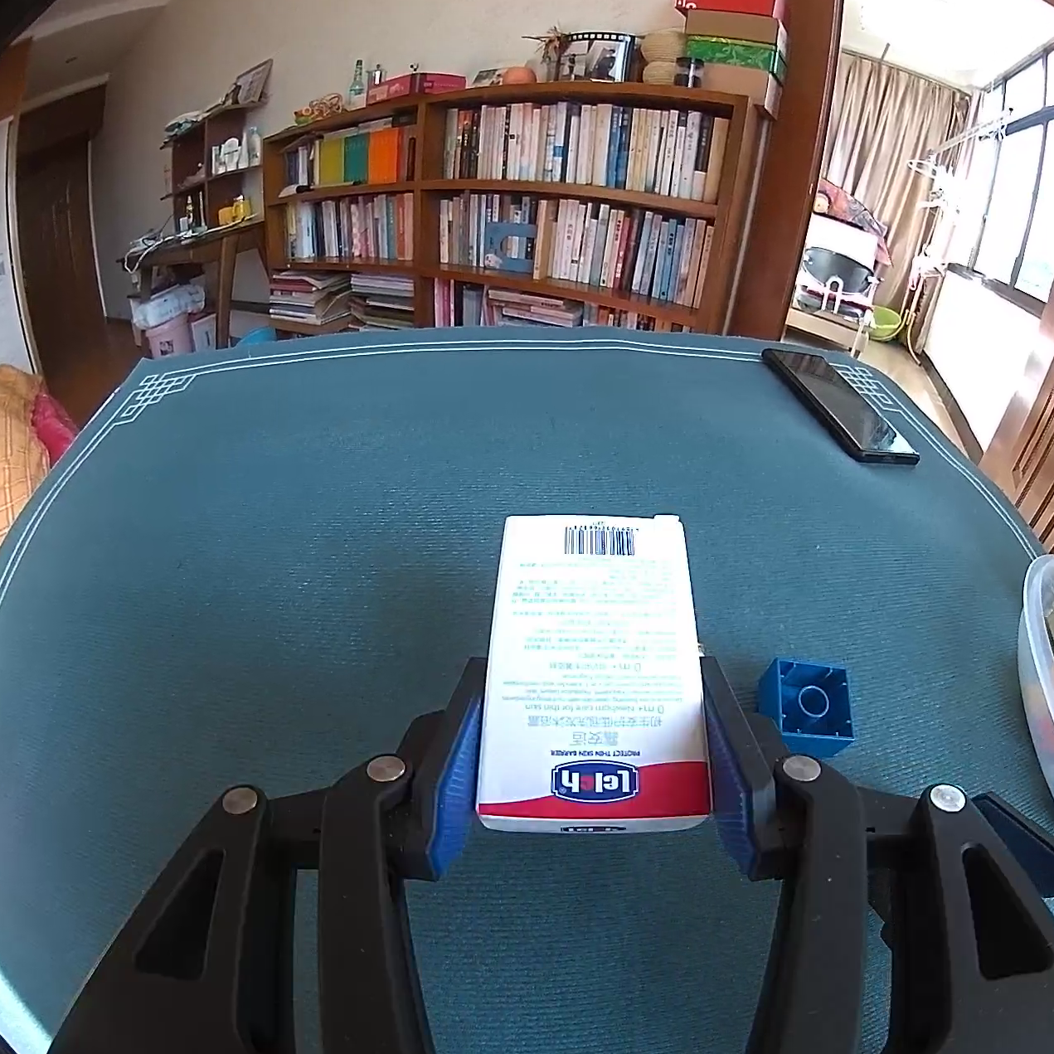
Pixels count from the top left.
> Is the white box seen at <594, 740> supposed to come closer to the camera or go farther from the camera to get to the black phone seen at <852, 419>?
[A] farther [B] closer
A
> Relative position in the image: is the white box seen at <594, 740> right or left of the black phone?
[A] left [B] right
A
> If the robot picked up the white box seen at <594, 740>, which way would it have to carry it in the image to reach the black phone, down or up?
[A] up [B] down
A
